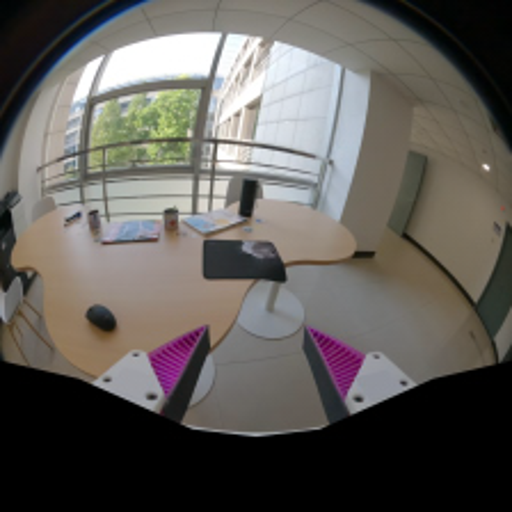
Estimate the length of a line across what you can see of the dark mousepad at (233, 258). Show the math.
Actual size: about 29.2 cm
Edge pixels: (203, 257), (281, 262)
Apparent size = sqrt((281 - 203)^2 + (262 - 257)^2) = 78 px
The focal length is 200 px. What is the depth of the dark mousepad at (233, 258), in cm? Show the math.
Distance from the camera = focal length * actual size / apparent size = 200 * 29.2 / 78 = 74.9 cm
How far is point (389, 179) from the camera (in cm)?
199.2
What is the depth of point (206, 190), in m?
2.10
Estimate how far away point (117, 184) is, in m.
1.72
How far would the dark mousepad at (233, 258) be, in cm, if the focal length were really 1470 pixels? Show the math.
Distance from the camera = focal length * actual size / apparent size = 1470 * 29.2 / 78 = 550.3 cm
